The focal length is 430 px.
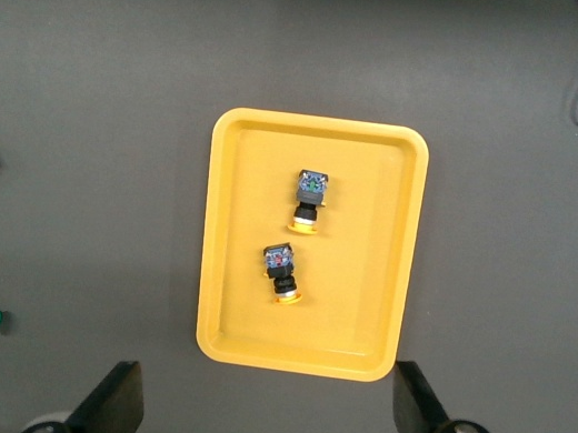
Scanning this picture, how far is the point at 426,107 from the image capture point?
540mm

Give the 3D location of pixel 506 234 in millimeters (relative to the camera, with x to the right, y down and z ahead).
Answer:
(281, 24, 555)

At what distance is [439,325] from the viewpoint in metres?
0.578

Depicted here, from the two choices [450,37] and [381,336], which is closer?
[450,37]

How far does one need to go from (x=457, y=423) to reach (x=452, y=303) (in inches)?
19.73

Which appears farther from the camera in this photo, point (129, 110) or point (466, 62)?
point (129, 110)

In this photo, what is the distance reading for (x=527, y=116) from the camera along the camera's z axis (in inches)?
20.98

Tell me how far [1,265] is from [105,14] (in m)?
0.381

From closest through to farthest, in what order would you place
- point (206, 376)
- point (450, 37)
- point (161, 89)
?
point (450, 37) → point (161, 89) → point (206, 376)

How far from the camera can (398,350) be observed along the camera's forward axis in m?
0.587

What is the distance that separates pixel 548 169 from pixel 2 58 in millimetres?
725

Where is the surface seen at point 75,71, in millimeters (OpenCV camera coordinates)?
(-282, -191, 566)

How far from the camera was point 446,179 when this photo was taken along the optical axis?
0.551 metres

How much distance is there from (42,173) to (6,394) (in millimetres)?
346

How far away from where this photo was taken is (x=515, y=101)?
532 millimetres

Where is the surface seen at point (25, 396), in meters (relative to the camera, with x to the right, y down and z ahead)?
(-0.400, 0.274, 0.638)

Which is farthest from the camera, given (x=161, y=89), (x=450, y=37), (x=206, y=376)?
(x=206, y=376)

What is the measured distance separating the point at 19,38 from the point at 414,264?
60.1 cm

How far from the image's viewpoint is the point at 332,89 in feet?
1.789

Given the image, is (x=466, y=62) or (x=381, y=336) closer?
(x=466, y=62)

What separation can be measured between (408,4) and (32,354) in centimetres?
70.9

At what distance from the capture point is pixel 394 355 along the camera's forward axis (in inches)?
22.09

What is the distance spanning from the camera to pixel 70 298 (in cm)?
61.1
